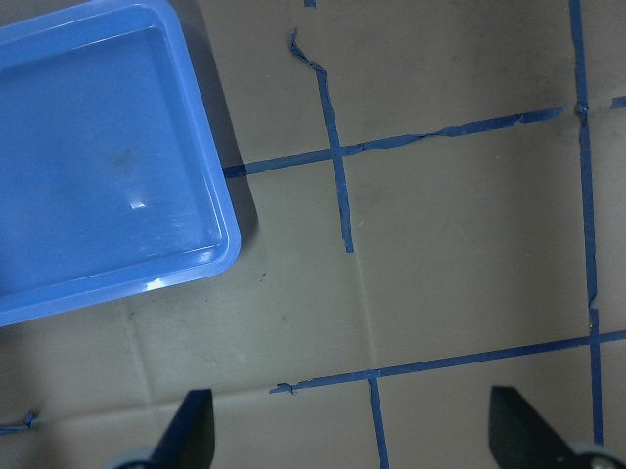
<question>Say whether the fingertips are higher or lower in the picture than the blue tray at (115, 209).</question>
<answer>Lower.</answer>
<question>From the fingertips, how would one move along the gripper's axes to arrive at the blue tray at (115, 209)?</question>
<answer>21.5 cm left; 5.6 cm up; 30.5 cm forward.</answer>
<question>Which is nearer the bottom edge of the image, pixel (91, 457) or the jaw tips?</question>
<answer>Pixel (91, 457).</answer>
